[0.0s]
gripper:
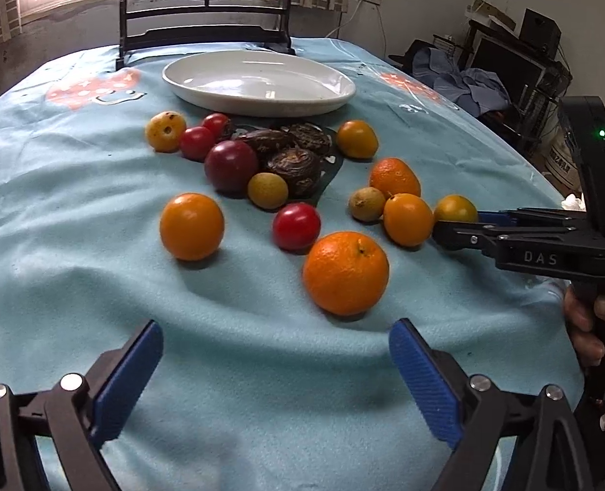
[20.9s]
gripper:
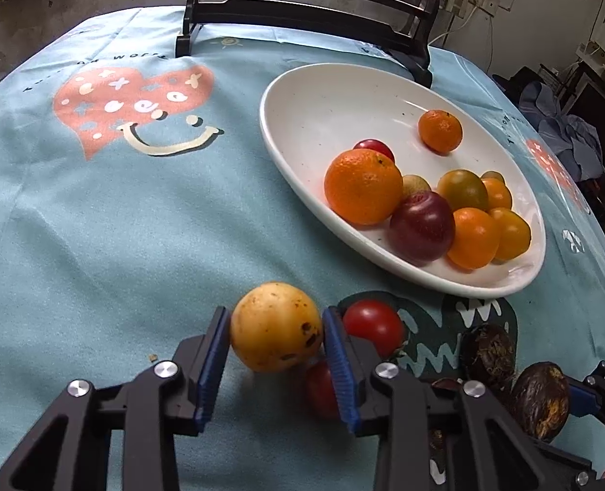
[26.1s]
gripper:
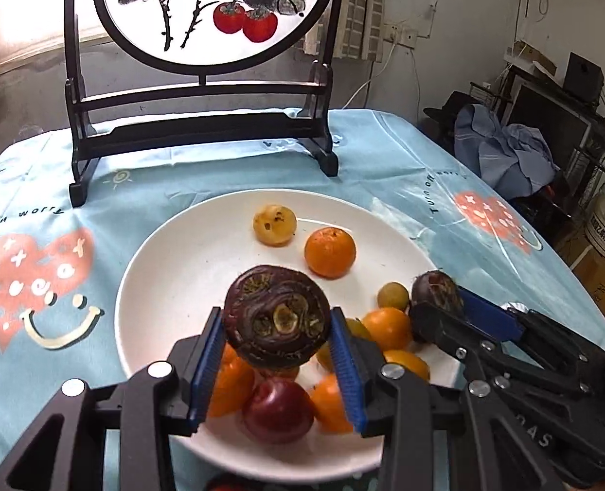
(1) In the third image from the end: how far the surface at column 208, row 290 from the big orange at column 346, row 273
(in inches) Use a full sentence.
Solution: Going straight from the surface at column 208, row 290 to the big orange at column 346, row 273 covers 2.9 in.
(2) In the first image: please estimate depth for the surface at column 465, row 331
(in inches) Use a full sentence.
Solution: In camera coordinates, the surface at column 465, row 331 has a depth of 5.3 in.
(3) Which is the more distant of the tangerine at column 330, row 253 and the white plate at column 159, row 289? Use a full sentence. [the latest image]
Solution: Of the tangerine at column 330, row 253 and the white plate at column 159, row 289, the one farther from the camera is the tangerine.
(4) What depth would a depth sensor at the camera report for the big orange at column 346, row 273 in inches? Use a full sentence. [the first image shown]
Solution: The camera sees the big orange at column 346, row 273 at a depth of 5.6 in.
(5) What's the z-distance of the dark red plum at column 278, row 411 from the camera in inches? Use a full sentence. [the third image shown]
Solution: The image puts the dark red plum at column 278, row 411 at a depth of 5.4 in.
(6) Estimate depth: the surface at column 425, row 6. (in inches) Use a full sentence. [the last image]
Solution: The surface at column 425, row 6 has a depth from the camera of 34.1 in.
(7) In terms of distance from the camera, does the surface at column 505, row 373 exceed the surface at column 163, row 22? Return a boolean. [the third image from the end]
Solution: false
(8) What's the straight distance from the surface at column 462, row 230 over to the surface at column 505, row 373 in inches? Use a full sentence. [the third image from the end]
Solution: The segment joining the surface at column 462, row 230 and the surface at column 505, row 373 has a length of 4.0 in.
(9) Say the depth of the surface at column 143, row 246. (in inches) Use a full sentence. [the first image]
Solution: The camera sees the surface at column 143, row 246 at a depth of 6.5 in.
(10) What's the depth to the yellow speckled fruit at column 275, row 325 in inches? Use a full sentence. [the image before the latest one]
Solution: Along the camera's viewing axis, the yellow speckled fruit at column 275, row 325 is 4.3 in out.
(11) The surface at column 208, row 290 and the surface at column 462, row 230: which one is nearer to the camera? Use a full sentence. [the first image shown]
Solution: Comparing the surface at column 208, row 290 with the surface at column 462, row 230, the nearer to the camera is the surface at column 208, row 290.
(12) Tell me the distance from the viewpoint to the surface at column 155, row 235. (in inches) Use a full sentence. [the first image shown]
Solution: The surface at column 155, row 235 is at a depth of 6.8 in.
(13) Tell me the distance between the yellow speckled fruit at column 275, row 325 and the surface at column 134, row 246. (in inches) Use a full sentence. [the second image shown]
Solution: The segment joining the yellow speckled fruit at column 275, row 325 and the surface at column 134, row 246 has a length of 3.6 in.
